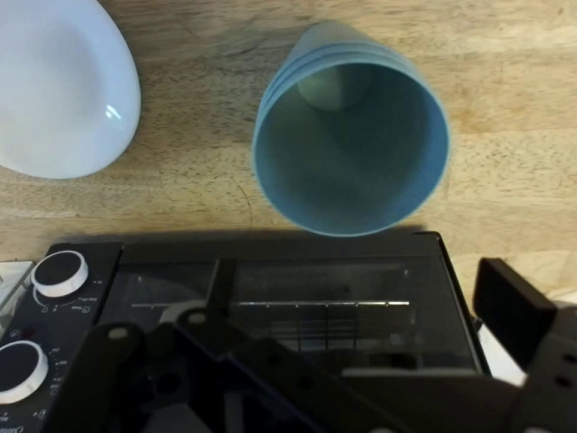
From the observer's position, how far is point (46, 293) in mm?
353

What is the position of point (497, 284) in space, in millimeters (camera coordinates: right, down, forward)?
(68, 22, 145)

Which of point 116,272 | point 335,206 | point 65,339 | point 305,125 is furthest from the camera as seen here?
point 116,272

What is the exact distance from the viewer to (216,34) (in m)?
0.317

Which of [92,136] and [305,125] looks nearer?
[305,125]

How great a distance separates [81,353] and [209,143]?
0.285 m

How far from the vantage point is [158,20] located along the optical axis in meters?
0.312

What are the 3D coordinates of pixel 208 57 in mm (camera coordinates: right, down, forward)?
(-59, -118, 327)

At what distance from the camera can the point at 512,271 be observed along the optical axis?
0.144 m

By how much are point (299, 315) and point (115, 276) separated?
16.2 cm

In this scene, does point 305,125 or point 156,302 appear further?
point 156,302

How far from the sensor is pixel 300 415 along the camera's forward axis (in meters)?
0.076

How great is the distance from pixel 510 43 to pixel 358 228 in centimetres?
20.4

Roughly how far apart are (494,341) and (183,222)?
34.9 centimetres

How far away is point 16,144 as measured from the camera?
0.360 m

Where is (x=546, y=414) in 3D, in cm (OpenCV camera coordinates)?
(4.3, 3.3, 7.5)

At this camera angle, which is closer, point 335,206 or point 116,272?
point 335,206

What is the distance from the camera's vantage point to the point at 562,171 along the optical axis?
38.1 cm

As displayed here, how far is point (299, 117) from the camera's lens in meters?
0.307

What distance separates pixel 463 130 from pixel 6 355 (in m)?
0.382

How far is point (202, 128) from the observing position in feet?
1.183

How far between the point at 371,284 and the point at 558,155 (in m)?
0.189

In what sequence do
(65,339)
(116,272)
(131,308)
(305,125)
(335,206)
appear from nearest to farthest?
(335,206), (305,125), (65,339), (131,308), (116,272)
